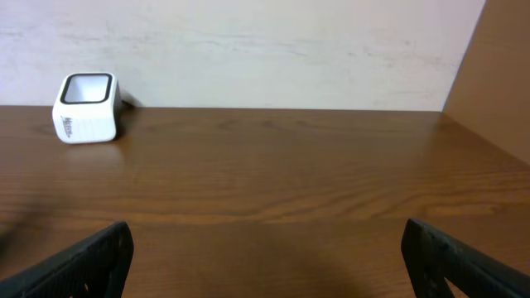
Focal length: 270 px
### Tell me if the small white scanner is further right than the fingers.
No

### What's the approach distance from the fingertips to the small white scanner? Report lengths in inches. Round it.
13 inches forward.

